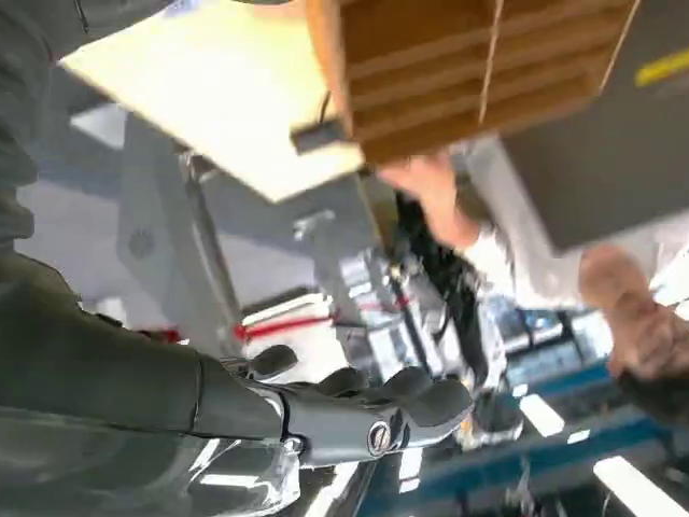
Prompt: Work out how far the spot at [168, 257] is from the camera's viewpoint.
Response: Roughly 1.494 m from the viewpoint.

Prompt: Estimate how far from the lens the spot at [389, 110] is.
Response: 0.340 m or so.

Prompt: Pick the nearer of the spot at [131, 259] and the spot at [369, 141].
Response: The closer one is the spot at [369, 141].

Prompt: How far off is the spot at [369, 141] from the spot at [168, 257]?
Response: I get 1.277 m.

